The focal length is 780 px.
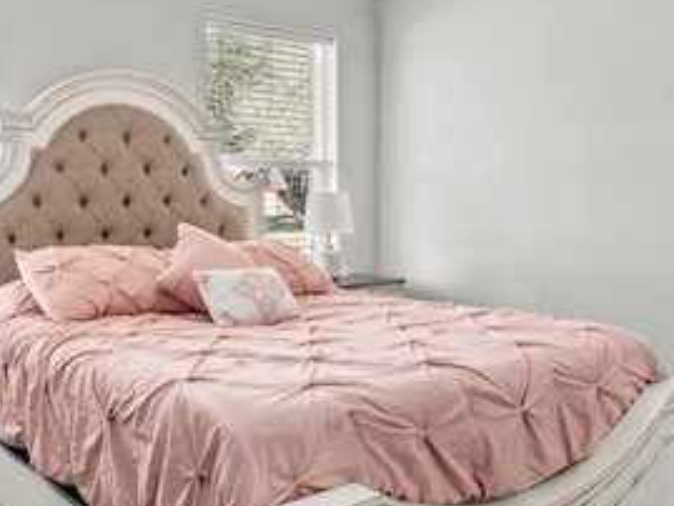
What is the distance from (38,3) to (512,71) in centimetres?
228

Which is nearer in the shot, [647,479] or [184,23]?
[647,479]

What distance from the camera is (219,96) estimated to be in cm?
397

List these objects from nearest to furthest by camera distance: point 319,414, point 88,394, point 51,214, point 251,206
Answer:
point 319,414, point 88,394, point 51,214, point 251,206

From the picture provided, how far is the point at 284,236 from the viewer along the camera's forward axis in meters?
4.33

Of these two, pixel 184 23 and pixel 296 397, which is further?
pixel 184 23

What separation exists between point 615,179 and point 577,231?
305 mm

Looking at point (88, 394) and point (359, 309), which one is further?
point (359, 309)

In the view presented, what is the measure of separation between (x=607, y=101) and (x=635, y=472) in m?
1.91

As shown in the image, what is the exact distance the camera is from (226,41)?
399 centimetres

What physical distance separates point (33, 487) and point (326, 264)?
2.24 metres

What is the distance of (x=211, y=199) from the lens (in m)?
3.70

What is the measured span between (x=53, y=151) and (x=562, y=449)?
90.9 inches

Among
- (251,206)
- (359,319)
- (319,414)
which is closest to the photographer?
(319,414)

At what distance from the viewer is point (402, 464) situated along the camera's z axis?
5.48 feet

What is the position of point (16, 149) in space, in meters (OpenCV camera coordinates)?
(-1.32, -0.43, 3.09)

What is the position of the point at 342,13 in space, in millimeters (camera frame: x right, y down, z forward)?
(22, -1396, 4429)

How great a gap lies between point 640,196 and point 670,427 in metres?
1.41

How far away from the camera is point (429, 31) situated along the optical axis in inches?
169

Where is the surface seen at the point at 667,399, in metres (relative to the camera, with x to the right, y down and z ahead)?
(0.92, 0.40, 2.28)

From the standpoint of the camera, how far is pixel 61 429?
205 cm

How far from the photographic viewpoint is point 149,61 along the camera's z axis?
363cm

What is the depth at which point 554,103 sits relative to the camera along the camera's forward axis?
12.3 feet
